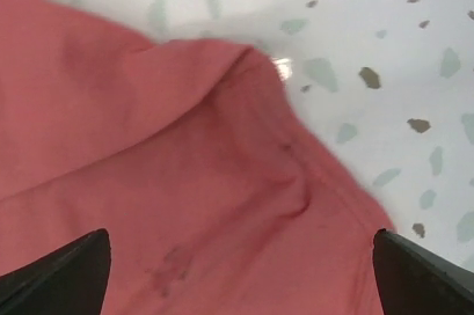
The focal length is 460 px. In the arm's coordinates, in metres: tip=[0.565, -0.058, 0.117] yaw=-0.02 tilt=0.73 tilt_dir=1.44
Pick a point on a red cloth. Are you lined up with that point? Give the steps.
Red cloth: at (30, 125)
Where the gripper would land, going straight down: (224, 192)
Error right in the image ≈ -0.097 m
Error up in the image ≈ 0.035 m
Image right, in the arm's axes = (cos(yaw), sin(yaw)) = (cos(-0.02), sin(-0.02)) = (1.000, -0.020)
Image up, in the arm's axes = (-sin(yaw), cos(yaw)) = (0.020, 1.000)
Move = error right × image right + error up × image up = -0.097 × (1.000, -0.020) + 0.035 × (0.020, 1.000) = (-0.096, 0.037) m
New position = tip + move = (0.565, -0.058) + (-0.096, 0.037) = (0.469, -0.021) m
Length of the move = √((-0.096)² + 0.037²) = 0.103 m
Lined up (within 0.02 m)? 0.103 ≥ 0.02, so no
